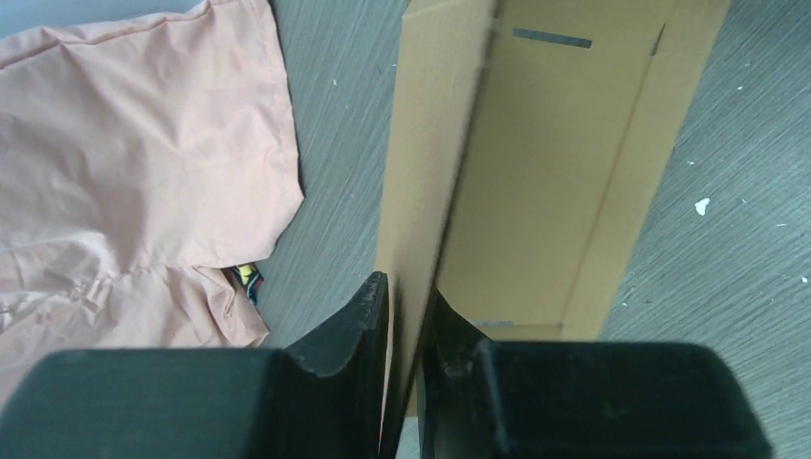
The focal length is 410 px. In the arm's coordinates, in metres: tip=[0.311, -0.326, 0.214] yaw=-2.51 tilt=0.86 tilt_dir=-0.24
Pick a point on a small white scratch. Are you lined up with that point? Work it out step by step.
Small white scratch: at (702, 203)
Going straight down, the gripper lands at: (545, 210)
Error right in the image ≈ 0.084 m
Error up in the image ≈ 0.009 m
Image right, in the arm's axes = (cos(yaw), sin(yaw)) = (cos(-2.51), sin(-2.51)) = (-0.807, -0.590)
Image up, in the arm's axes = (-sin(yaw), cos(yaw)) = (0.590, -0.807)
Move = error right × image right + error up × image up = 0.084 × (-0.807, -0.590) + 0.009 × (0.590, -0.807) = (-0.062, -0.057) m
Target = tip + move = (0.311, -0.326) + (-0.062, -0.057) = (0.249, -0.383) m
Length of the move = √((-0.062)² + (-0.057)²) = 0.084 m
Lined up (within 0.02 m)? 0.084 ≥ 0.02, so no
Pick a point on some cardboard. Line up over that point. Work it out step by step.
Cardboard: at (595, 61)
Going straight down, the gripper lands at: (545, 210)
Error right in the image ≈ 0.023 m
Error up in the image ≈ 0.089 m
Image right, in the arm's axes = (cos(yaw), sin(yaw)) = (cos(-2.51), sin(-2.51)) = (-0.807, -0.590)
Image up, in the arm's axes = (-sin(yaw), cos(yaw)) = (0.590, -0.807)
Move = error right × image right + error up × image up = 0.023 × (-0.807, -0.590) + 0.089 × (0.590, -0.807) = (0.034, -0.085) m
Target = tip + move = (0.311, -0.326) + (0.034, -0.085) = (0.345, -0.411) m
Length of the move = √(0.034² + (-0.085)²) = 0.092 m
Lined up before the move (within 0.02 m)? 0.092 ≥ 0.02, so no
